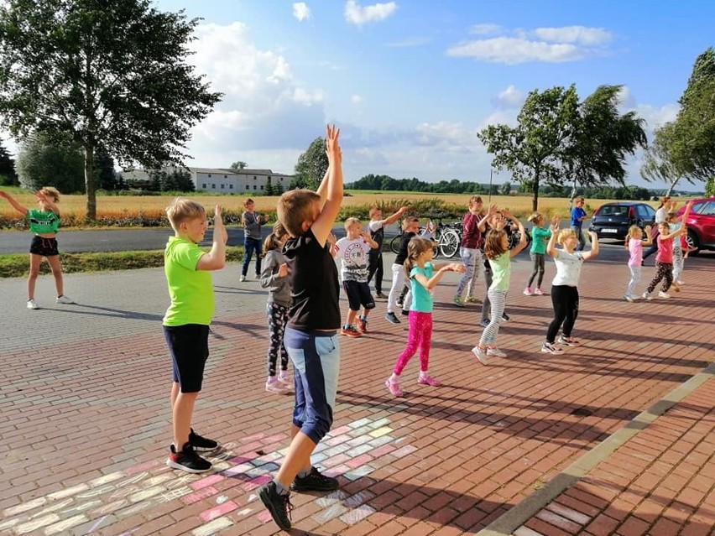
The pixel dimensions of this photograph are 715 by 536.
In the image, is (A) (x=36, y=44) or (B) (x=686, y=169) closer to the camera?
(A) (x=36, y=44)

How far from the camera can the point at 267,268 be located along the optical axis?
528cm

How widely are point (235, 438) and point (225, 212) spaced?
99.6 ft

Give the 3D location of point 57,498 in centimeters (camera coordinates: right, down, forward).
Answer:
(-185, 143, 334)

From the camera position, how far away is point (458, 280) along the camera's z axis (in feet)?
40.8

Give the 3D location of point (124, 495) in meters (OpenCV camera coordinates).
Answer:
(-1.45, 1.42, 3.38)

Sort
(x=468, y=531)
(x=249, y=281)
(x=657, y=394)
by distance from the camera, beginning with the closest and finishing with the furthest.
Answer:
1. (x=468, y=531)
2. (x=657, y=394)
3. (x=249, y=281)

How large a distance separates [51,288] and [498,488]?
1000 cm

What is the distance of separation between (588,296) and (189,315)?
9.36 m

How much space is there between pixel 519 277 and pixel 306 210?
1100cm

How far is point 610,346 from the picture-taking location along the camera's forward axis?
7207 millimetres

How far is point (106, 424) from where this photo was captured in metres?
4.47

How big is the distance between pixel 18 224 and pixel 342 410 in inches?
968

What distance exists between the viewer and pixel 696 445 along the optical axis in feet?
13.5

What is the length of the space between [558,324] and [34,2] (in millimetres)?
28891

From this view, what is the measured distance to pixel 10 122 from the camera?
25.8m

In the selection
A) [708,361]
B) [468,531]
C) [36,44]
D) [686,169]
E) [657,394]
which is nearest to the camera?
[468,531]

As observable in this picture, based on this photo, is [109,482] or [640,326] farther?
[640,326]

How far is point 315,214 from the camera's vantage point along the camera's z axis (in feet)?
10.0

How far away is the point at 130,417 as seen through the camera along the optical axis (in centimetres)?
461

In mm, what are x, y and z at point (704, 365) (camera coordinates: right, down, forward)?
(4130, 1159, 6434)

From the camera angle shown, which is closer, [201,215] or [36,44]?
[201,215]

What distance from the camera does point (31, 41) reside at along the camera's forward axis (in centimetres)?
2533
